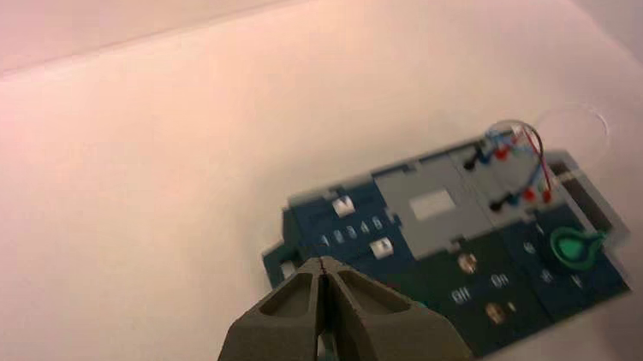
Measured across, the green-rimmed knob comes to 1.9 inches.
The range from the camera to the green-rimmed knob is 14.8 inches.
